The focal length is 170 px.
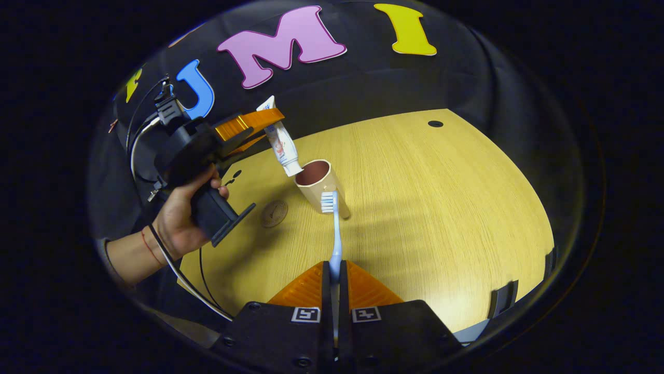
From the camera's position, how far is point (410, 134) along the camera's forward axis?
43.0 cm

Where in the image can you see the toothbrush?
(335, 234)

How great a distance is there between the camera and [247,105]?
0.47m

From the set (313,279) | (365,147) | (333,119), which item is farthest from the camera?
(333,119)

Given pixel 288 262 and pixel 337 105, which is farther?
pixel 337 105

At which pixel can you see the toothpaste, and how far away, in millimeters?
(282, 146), 274 millimeters

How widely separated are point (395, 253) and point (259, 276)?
270mm

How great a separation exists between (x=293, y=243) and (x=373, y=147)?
1.154 ft

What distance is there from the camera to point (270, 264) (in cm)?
29.4

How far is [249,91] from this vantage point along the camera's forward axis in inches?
16.48

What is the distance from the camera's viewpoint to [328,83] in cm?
43.5

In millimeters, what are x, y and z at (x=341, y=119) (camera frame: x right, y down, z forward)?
(30, -309, 577)

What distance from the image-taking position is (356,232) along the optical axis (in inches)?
11.23

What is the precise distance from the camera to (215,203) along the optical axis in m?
0.17

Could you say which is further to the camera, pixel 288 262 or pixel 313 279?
pixel 288 262

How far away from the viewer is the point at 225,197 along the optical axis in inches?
7.52

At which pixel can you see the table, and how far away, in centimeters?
(441, 208), 25.0 centimeters

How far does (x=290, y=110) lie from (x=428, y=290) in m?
0.67

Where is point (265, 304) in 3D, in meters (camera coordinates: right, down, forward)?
(-0.036, 0.069, 0.064)

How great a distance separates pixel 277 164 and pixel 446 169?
53.8cm
